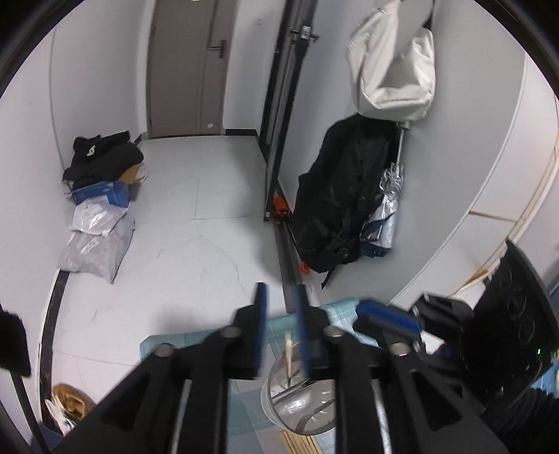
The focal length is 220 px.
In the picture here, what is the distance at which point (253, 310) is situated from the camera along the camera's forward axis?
0.099 m

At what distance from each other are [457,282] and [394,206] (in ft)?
1.088

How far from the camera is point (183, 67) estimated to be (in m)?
1.466

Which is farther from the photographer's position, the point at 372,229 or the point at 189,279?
the point at 189,279

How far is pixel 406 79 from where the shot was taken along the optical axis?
0.916 ft

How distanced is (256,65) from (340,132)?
1932 millimetres

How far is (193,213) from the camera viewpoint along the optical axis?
1.180 m

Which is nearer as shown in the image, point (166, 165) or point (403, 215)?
point (403, 215)

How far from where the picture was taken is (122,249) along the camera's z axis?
2.748 feet

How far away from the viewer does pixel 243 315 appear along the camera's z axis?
0.317 feet

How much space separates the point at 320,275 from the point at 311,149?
1.823 feet

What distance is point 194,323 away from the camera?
0.745 m

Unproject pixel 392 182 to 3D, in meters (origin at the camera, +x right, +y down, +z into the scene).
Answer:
(0.254, -0.126, 0.420)

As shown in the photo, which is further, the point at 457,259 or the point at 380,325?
the point at 457,259

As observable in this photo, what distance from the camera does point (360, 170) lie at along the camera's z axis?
41.0 centimetres

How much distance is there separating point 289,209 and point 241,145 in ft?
3.867

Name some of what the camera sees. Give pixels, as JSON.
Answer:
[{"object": "blue gridded mat", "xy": [182, 344]}, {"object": "clear round container", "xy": [297, 402]}]

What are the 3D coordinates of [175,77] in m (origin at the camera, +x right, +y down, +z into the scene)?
(-1.036, -1.620, 1.526)
